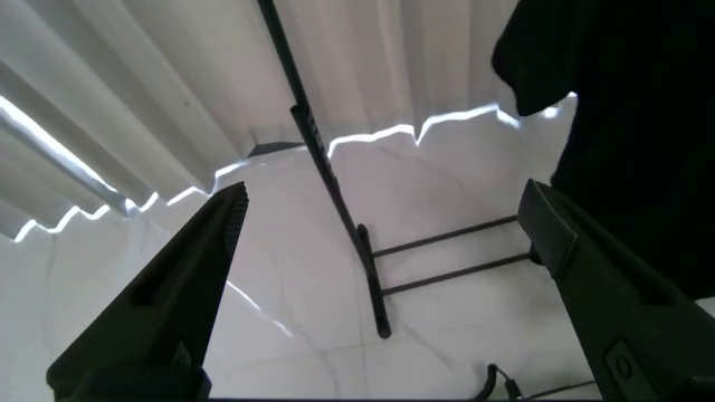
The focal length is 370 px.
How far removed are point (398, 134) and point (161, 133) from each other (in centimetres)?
93.7

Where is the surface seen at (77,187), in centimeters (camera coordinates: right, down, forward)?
(-112.6, -6.6, 146.4)

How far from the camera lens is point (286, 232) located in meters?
1.402

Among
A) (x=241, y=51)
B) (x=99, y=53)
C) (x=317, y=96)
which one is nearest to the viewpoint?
(x=99, y=53)

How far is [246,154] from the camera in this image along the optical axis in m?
1.659

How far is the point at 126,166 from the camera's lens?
141.5 cm

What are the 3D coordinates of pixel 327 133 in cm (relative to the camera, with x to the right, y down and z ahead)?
(-11.8, -30.2, 158.2)

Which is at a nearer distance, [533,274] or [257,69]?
[533,274]

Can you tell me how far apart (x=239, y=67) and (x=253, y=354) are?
0.992 metres

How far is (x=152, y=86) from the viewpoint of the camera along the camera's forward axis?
1.270 metres

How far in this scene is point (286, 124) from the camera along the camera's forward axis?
1596 millimetres

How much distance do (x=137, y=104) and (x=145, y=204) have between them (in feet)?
1.756

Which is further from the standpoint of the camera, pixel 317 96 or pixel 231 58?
pixel 317 96

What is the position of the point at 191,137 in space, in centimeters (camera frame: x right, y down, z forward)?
(-67.4, -26.9, 149.8)

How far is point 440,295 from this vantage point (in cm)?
114.8

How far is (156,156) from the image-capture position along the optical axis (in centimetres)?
144.1

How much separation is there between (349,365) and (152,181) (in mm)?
1092

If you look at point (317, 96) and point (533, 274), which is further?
point (317, 96)

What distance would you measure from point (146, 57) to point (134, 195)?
63.4cm

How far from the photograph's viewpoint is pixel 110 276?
142.3cm

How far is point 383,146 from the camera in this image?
155.9 cm

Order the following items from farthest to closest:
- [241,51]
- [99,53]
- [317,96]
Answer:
1. [317,96]
2. [241,51]
3. [99,53]

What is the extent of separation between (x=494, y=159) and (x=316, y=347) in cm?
94.8
